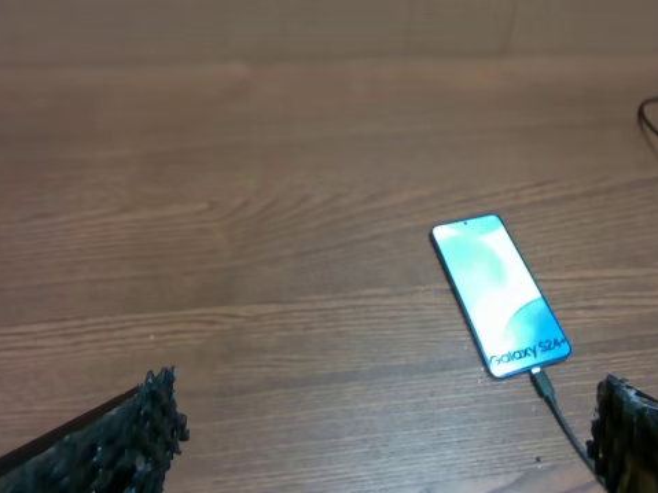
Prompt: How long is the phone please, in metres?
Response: ~0.154 m

